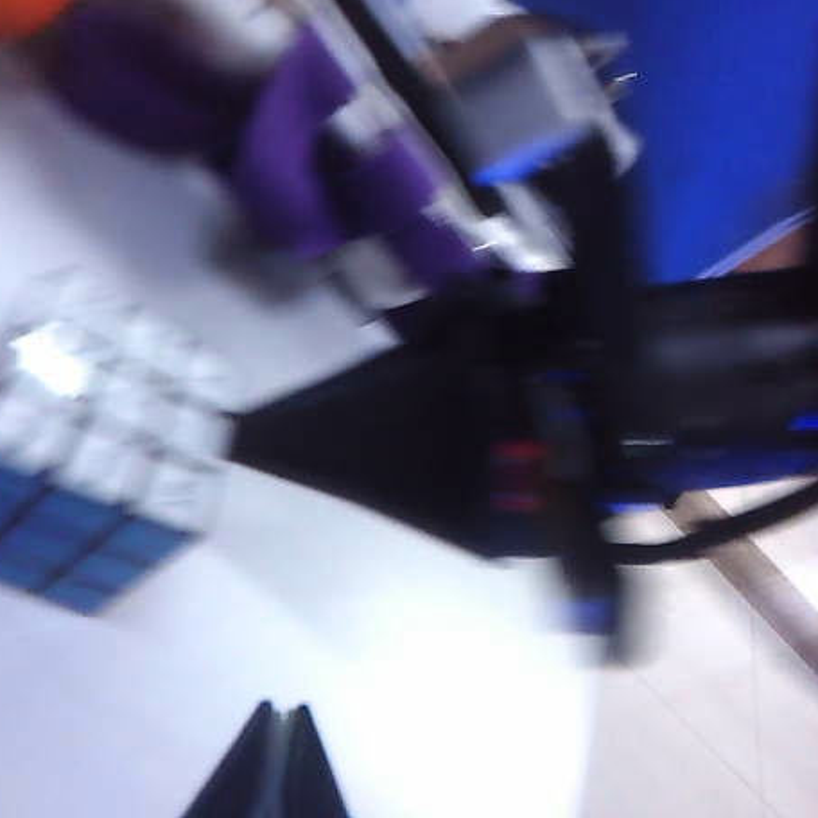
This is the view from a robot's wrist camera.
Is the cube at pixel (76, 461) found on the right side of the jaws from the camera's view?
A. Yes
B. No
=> B. No
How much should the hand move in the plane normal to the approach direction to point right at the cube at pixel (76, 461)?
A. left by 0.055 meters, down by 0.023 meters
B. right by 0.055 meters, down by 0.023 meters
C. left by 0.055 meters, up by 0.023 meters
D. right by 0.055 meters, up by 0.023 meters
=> A. left by 0.055 meters, down by 0.023 meters
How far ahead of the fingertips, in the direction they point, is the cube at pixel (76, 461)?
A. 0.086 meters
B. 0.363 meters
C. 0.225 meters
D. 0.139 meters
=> A. 0.086 meters
